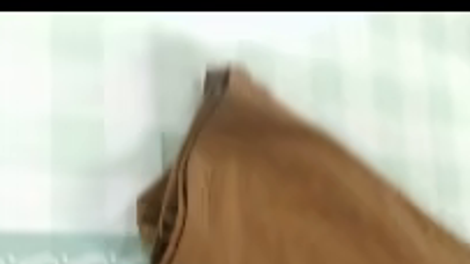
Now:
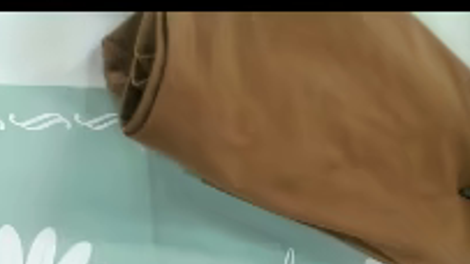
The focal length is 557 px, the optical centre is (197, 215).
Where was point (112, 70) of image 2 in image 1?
[144, 223]
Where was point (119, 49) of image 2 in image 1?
[149, 208]
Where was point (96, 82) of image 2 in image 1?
[131, 232]
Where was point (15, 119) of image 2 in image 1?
[67, 260]
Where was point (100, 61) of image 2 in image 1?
[135, 215]
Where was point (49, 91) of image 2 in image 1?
[95, 239]
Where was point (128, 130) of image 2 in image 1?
out of view
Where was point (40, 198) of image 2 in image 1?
out of view
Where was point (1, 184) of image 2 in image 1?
out of view
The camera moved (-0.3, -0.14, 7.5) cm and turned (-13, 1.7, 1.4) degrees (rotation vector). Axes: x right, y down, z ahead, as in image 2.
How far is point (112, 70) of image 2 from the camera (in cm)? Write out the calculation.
In image 1: (144, 223)
Lens distortion: small
Corrected for the turn = (144, 223) rotated by (13, -1.7, -1.4) degrees = (124, 96)
Shift in y = 96 - 70 = 26 px
Pixels from centre = 96 - 215 = -119 px
Depth = (focal length * move down - pixels from centre * move ahead) / shift = (557 * (-0.14) - (-119) * 7.5) / 26 = (-77.98 - (-892.5)) / 26 = 814.52 / 26 = 31.3 cm
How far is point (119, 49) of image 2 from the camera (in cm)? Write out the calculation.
In image 1: (149, 208)
Lens distortion: small
Corrected for the turn = (149, 208) rotated by (13, -1.7, -1.4) degrees = (129, 80)
Shift in y = 80 - 49 = 31 px
Pixels from centre = 80 - 215 = -135 px
Depth = (focal length * move down - pixels from centre * move ahead) / shift = (557 * (-0.14) - (-135) * 7.5) / 31 = (-77.98 - (-1012.5)) / 31 = 934.52 / 31 = 30.1 cm
